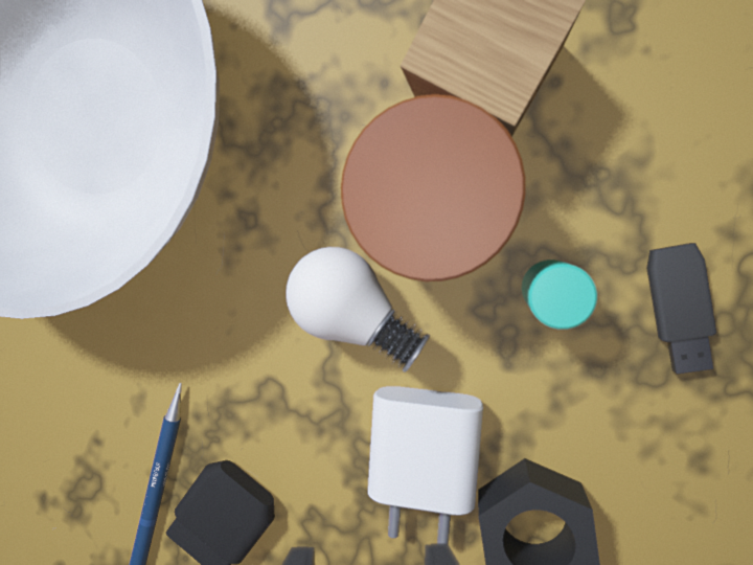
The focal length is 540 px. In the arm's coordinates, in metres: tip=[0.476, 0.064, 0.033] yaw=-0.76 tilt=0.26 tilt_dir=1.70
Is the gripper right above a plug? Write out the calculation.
Plug: pixel (425, 453)
Spot straight below the gripper: (415, 415)
Error right in the image ≈ 0.003 m
Error up in the image ≈ -0.014 m
Image right, in the arm's axes = (cos(yaw), sin(yaw)) = (cos(-0.76), sin(-0.76)) = (0.725, -0.689)
Image up, in the arm's axes = (-sin(yaw), cos(yaw)) = (0.689, 0.725)
Move = error right · image right + error up · image up = 0.003 · (0.725, -0.689) + (-0.014) · (0.689, 0.725) = (-0.007, -0.012) m
Target = tip + move = (0.476, 0.064) + (-0.007, -0.012) = (0.469, 0.052) m
Distance to move = √((-0.007)² + (-0.012)²) = 0.014 m
Lined up (within 0.02 m)? 0.014 < 0.02, so yes
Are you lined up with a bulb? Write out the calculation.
Bulb: pixel (348, 304)
Spot straight below the gripper: (415, 415)
Error right in the image ≈ -0.021 m
Error up in the image ≈ 0.041 m
Image right, in the arm's axes = (cos(yaw), sin(yaw)) = (cos(-0.76), sin(-0.76)) = (0.725, -0.689)
Image up, in the arm's axes = (-sin(yaw), cos(yaw)) = (0.689, 0.725)
Move = error right · image right + error up · image up = -0.021 · (0.725, -0.689) + 0.041 · (0.689, 0.725) = (0.013, 0.044) m
Target = tip + move = (0.476, 0.064) + (0.013, 0.044) = (0.489, 0.108) m
Distance to move = √(0.013² + 0.044²) = 0.046 m
Lined up (within 0.02 m)? 0.046 ≥ 0.02, so no
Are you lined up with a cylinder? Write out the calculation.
Cylinder: pixel (558, 293)
Spot straight below the gripper: (415, 415)
Error right in the image ≈ 0.046 m
Error up in the image ≈ 0.045 m
Image right, in the arm's axes = (cos(yaw), sin(yaw)) = (cos(-0.76), sin(-0.76)) = (0.725, -0.689)
Image up, in the arm's axes = (-sin(yaw), cos(yaw)) = (0.689, 0.725)
Move = error right · image right + error up · image up = 0.046 · (0.725, -0.689) + 0.045 · (0.689, 0.725) = (0.064, 0.001) m
Target = tip + move = (0.476, 0.064) + (0.064, 0.001) = (0.540, 0.065) m
Distance to move = √(0.064² + 0.001²) = 0.064 m
Lined up (within 0.02 m)? 0.064 ≥ 0.02, so no
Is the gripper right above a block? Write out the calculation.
Block: pixel (489, 51)
Spot straight below the gripper: (415, 415)
Error right in the image ≈ 0.024 m
Error up in the image ≈ 0.117 m
Image right, in the arm's axes = (cos(yaw), sin(yaw)) = (cos(-0.76), sin(-0.76)) = (0.725, -0.689)
Image up, in the arm's axes = (-sin(yaw), cos(yaw)) = (0.689, 0.725)
Move = error right · image right + error up · image up = 0.024 · (0.725, -0.689) + 0.117 · (0.689, 0.725) = (0.098, 0.068) m
Target = tip + move = (0.476, 0.064) + (0.098, 0.068) = (0.574, 0.132) m
Distance to move = √(0.098² + 0.068²) = 0.119 m
Lined up (within 0.02 m)? 0.119 ≥ 0.02, so no
